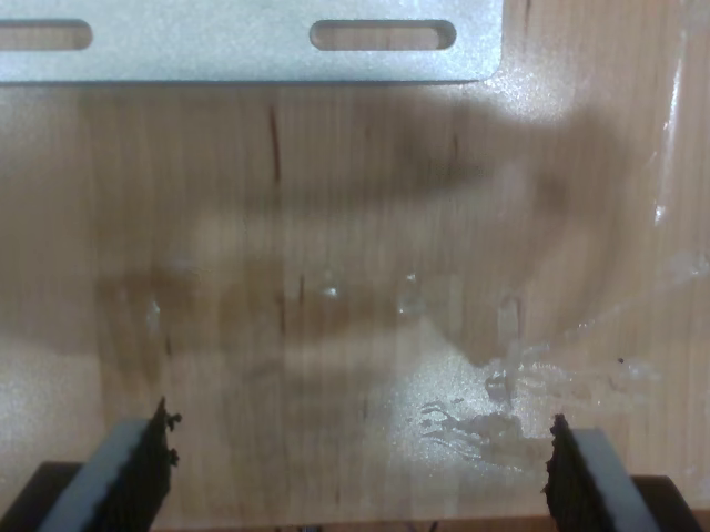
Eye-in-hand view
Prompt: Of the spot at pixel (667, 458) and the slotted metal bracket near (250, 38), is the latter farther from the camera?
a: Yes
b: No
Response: b

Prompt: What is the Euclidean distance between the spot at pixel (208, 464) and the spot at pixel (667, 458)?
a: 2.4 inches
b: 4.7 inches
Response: b

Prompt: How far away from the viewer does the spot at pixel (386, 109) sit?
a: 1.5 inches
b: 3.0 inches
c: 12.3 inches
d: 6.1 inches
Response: d

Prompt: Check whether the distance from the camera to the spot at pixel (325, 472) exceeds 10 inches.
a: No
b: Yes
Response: a

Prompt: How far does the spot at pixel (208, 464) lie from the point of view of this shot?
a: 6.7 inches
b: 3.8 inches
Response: a

